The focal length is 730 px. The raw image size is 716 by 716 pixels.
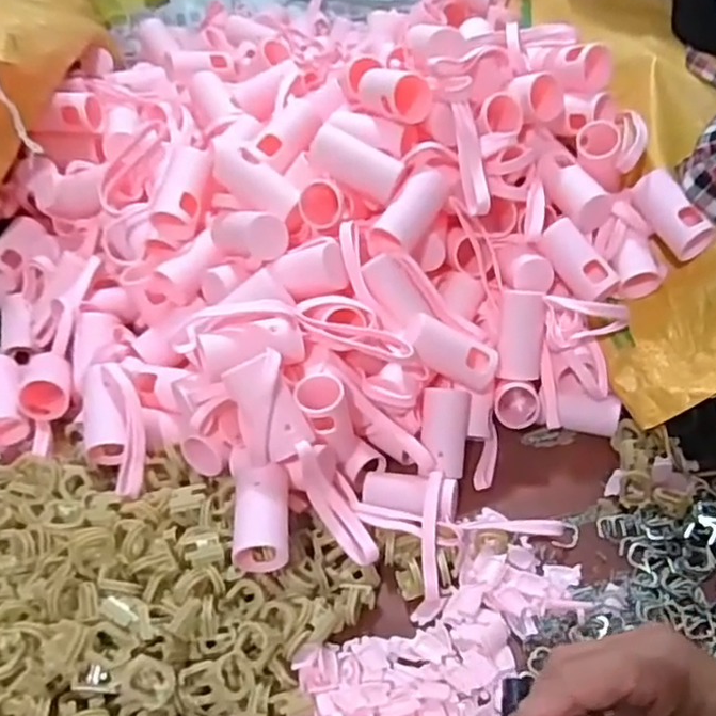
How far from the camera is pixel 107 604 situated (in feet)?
1.329

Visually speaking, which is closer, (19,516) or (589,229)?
(19,516)

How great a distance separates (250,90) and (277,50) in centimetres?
11.6

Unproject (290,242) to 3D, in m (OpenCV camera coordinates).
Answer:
(-0.044, -0.079, 0.553)

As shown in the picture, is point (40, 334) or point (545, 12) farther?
point (545, 12)

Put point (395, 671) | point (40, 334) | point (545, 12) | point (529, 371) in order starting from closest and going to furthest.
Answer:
1. point (395, 671)
2. point (529, 371)
3. point (40, 334)
4. point (545, 12)

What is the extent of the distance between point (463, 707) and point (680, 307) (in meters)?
0.320

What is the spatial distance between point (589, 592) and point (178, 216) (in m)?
0.383

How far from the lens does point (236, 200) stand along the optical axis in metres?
0.555

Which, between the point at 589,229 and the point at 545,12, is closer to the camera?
the point at 589,229

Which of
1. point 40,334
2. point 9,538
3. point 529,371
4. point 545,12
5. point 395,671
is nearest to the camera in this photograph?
point 395,671

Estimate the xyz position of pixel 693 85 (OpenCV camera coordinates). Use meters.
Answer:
(0.255, -0.204, 0.553)

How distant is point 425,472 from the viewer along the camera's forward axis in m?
0.492

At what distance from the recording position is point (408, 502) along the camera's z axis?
482mm

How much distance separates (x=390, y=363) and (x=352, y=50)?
1.600 feet

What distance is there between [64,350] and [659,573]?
46.2cm

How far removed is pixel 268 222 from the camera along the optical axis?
0.525m

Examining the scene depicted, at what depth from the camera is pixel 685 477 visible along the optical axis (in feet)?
1.548

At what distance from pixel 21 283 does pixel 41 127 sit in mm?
128

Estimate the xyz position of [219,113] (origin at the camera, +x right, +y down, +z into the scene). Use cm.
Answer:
(-10.8, -19.7, 66.4)

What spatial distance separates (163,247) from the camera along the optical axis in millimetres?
593

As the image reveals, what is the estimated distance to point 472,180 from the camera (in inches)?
20.03

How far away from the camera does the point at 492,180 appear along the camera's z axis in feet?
1.760
